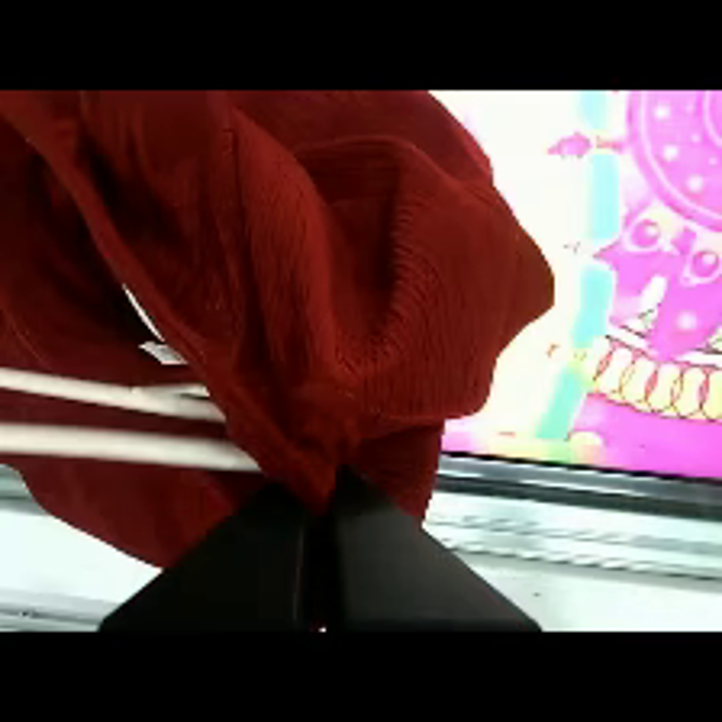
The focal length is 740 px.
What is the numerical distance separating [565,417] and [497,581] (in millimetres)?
117

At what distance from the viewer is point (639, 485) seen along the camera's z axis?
0.45 m

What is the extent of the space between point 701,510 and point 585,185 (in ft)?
0.68

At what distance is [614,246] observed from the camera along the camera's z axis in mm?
413

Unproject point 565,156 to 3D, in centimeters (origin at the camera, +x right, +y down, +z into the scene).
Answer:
(13.8, -13.4, 40.4)

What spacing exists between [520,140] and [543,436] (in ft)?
0.57

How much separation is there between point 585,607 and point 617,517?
65 millimetres

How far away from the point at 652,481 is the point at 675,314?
10.2 centimetres

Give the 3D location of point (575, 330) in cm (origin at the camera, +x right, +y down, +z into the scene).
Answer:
(15.3, -4.1, 42.9)

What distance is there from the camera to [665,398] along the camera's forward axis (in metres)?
0.43

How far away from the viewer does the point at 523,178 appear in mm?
409

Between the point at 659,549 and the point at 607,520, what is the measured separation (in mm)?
36

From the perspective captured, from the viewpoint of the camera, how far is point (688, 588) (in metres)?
0.46

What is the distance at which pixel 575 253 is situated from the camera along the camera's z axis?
41.7 centimetres

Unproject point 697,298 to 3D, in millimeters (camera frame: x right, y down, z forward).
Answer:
(216, -58, 415)

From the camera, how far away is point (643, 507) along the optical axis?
0.45m

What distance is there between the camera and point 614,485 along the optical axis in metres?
0.45

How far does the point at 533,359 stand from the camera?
43.7 centimetres
